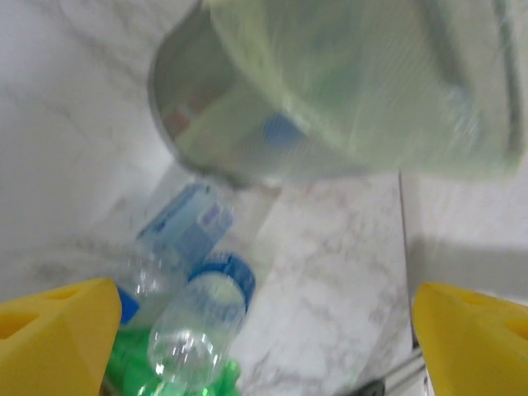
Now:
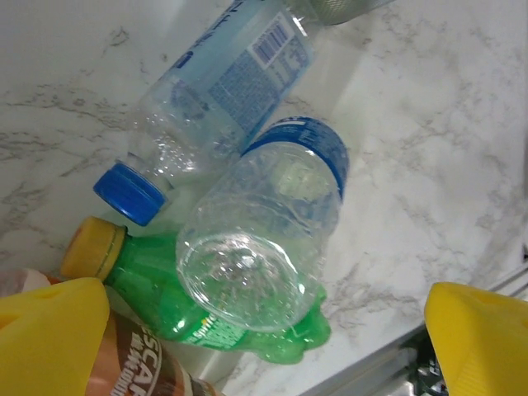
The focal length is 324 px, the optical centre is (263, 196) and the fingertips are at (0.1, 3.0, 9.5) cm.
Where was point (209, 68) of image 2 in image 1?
[174, 233]
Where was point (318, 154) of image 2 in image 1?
[234, 279]
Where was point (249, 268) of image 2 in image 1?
[188, 351]
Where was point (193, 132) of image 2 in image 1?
[161, 267]
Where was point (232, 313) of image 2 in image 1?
[176, 379]
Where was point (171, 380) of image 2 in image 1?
out of view
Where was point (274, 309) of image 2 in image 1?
[200, 376]
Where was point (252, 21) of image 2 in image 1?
[199, 205]
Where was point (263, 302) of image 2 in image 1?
[194, 371]
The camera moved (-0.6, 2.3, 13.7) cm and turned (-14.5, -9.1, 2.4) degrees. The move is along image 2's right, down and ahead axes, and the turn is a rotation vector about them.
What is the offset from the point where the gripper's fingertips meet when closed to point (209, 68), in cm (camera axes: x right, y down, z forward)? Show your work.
Match in image 1: (174, 233)
Lens distortion: small
With the camera's turn undone = (174, 233) rotated by (14.5, 9.1, -2.4) degrees = (227, 153)
Shift in y = 153 − 68 = 85 px
Pixels from centre = 153 − 196 = -43 px
Depth = (focal length × move down − pixels from centre × move ahead) ÷ shift = (324 × 2.3 − (-43) × 13.7) ÷ 85 = (745.2 − (-589.1)) ÷ 85 = 1334.3 ÷ 85 = 15.7 cm
Right of the camera = (x − centre x) × depth ÷ focal length = (209 − 263) × 15.7 ÷ 324 = -2.6 cm
Down from the camera = (y − centre y) × depth ÷ focal length = (68 − 196) × 15.7 ÷ 324 = -6.2 cm
From the fingertips = (right, down, depth) − fingertips = (-2.6, -6.2, 15.7) − (0.1, 3.0, 9.5) = (-2.7, -9.2, 6.2) cm
If I closed now, would that point be between the fingertips? no
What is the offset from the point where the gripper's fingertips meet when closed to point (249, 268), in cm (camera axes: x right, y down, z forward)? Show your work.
Match in image 1: (188, 351)
Lens distortion: small, but the parallax is too slight for a reliable depth
Depth ≈ 12.5 cm
Right of the camera = (x − centre x) × depth ÷ focal length = (249 − 263) × 12.5 ÷ 324 = -0.5 cm
Down from the camera = (y − centre y) × depth ÷ focal length = (268 − 196) × 12.5 ÷ 324 = 2.8 cm
From the fingertips = (right, down, depth) − fingertips = (-0.5, 2.8, 12.5) − (0.1, 3.0, 9.5) = (-0.6, -0.2, 3.0) cm
If I closed now, would that point be between the fingertips? no
